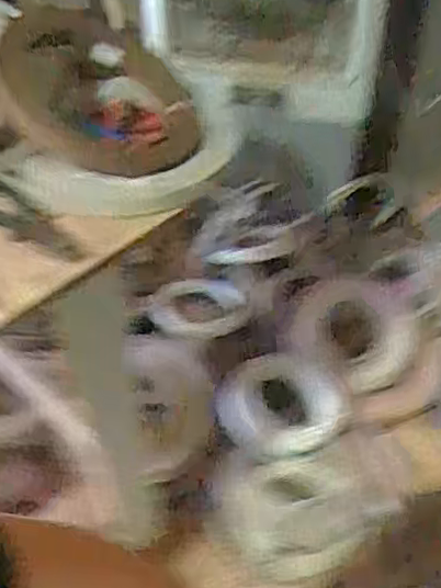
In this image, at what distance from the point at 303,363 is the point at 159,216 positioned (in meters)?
0.951

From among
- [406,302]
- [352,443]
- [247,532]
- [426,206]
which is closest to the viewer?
[247,532]

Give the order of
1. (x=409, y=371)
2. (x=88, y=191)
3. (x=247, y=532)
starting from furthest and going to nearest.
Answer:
1. (x=409, y=371)
2. (x=247, y=532)
3. (x=88, y=191)

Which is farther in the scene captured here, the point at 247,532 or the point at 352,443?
the point at 352,443

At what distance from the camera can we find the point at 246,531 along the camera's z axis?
4.632ft

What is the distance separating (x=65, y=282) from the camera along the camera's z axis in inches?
28.40

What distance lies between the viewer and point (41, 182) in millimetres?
823

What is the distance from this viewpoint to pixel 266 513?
56.04 inches

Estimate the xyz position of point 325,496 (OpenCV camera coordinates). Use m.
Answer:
(0.227, 0.440, 1.444)

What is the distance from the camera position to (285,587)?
1346 millimetres

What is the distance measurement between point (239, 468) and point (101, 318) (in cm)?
49.6

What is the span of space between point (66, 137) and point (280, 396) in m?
1.039

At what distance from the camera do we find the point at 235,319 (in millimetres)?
1882

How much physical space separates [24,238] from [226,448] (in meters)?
0.913

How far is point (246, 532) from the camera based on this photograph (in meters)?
1.412

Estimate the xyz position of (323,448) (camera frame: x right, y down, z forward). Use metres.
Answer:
(0.239, 0.359, 1.554)

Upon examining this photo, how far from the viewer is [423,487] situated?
1.521 meters

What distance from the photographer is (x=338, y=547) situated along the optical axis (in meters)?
1.394

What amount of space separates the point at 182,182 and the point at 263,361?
3.122 ft

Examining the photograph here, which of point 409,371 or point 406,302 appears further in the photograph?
point 406,302

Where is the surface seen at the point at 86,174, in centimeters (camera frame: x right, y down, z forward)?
(-15.5, -13.7, 81.2)
